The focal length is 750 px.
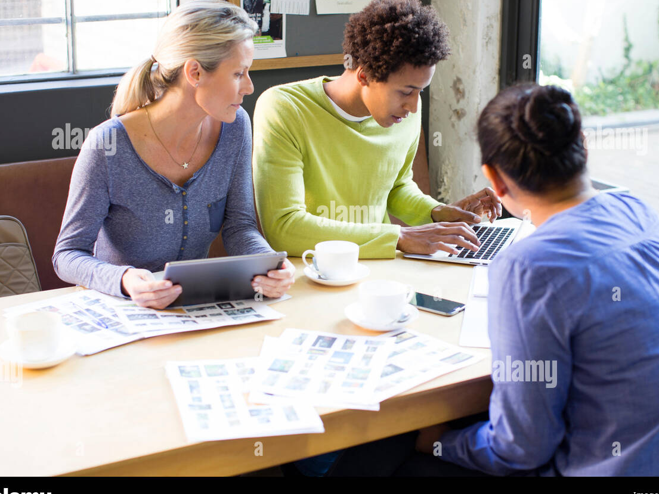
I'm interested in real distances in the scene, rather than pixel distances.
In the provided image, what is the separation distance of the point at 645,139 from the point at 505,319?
1.64 meters

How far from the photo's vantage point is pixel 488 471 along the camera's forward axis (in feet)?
4.45

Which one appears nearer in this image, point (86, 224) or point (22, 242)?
point (86, 224)

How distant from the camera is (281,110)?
2187 millimetres

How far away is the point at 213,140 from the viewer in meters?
2.12

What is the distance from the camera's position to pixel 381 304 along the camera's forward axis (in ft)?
5.19

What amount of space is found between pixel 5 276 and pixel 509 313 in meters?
1.69

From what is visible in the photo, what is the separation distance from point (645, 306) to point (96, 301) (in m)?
1.18

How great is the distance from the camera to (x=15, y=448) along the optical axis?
1.20 metres

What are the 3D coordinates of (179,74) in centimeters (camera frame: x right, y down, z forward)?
(-39, -45, 197)

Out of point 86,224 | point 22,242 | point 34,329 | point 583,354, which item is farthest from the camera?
point 22,242

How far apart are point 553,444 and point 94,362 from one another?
86 cm

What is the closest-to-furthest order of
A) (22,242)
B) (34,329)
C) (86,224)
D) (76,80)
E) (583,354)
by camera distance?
(583,354) → (34,329) → (86,224) → (22,242) → (76,80)

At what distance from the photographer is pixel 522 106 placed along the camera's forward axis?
124 cm

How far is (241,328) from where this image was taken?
1630 millimetres

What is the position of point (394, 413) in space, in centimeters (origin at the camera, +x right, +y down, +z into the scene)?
(12, 31, 140)

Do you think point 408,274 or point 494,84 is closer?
point 408,274

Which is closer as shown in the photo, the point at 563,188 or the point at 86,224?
the point at 563,188

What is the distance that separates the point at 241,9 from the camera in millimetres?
1992

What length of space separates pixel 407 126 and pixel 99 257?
1061 millimetres

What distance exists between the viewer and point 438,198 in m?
3.42

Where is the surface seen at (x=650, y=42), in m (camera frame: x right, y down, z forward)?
(1.08, -0.69, 2.51)

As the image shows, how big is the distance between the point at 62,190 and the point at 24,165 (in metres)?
0.15
